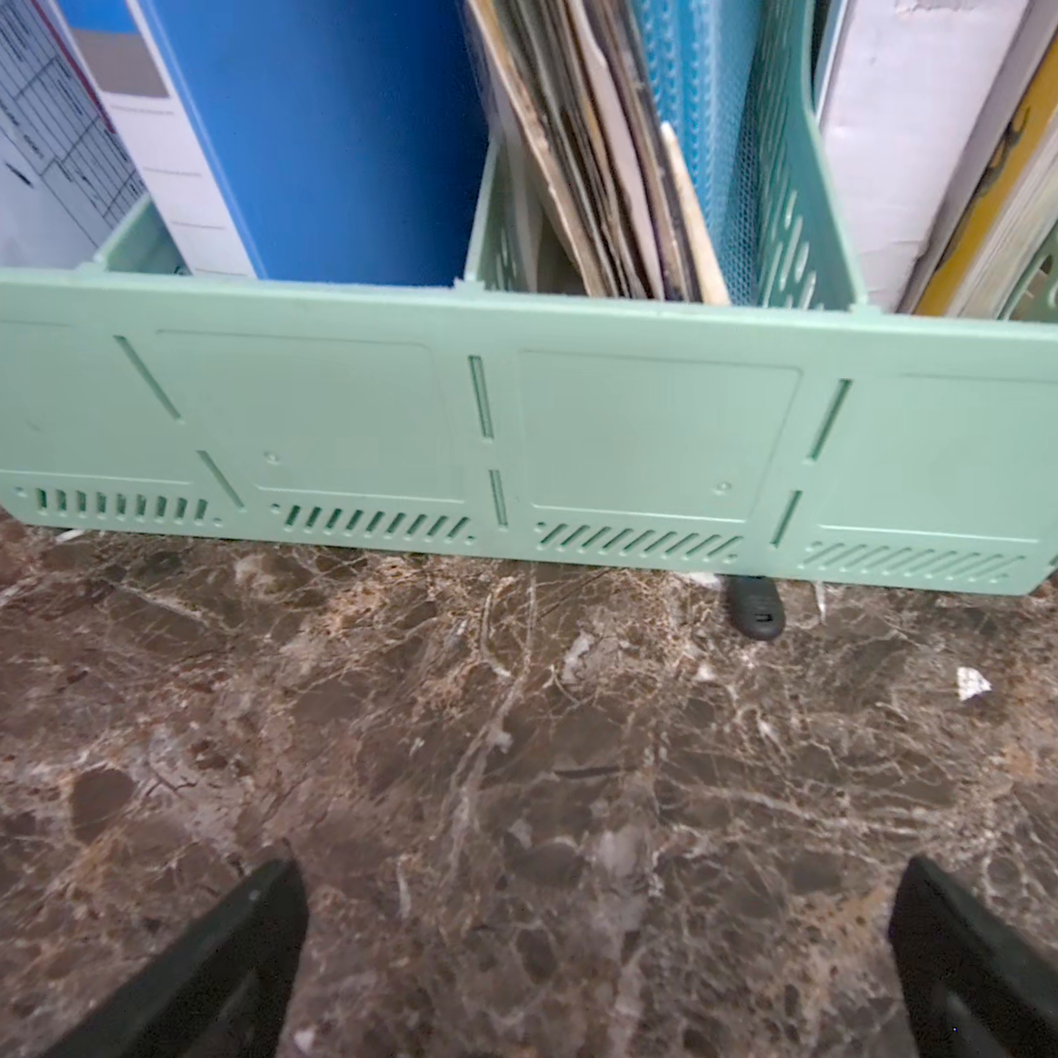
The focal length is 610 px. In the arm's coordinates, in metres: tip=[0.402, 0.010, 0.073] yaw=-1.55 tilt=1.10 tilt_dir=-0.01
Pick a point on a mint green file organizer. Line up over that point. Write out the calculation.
Mint green file organizer: at (590, 444)
Where the gripper would land: (581, 934)
Error right in the image ≈ 0.000 m
Error up in the image ≈ 0.092 m
Image right, in the arm's axes = (cos(yaw), sin(yaw)) = (cos(-1.55), sin(-1.55)) = (0.021, -1.000)
Image up, in the arm's axes = (-sin(yaw), cos(yaw)) = (1.000, 0.021)
Move = error right * image right + error up * image up = 0.000 * (0.021, -1.000) + 0.092 * (1.000, 0.021) = (0.092, 0.002) m
New position = tip + move = (0.402, 0.010) + (0.092, 0.002) = (0.494, 0.012) m
Length of the move = sqrt(0.092^2 + 0.002^2) = 0.092 m
Lined up already (within 0.02 m)? 0.092 >= 0.02, so no
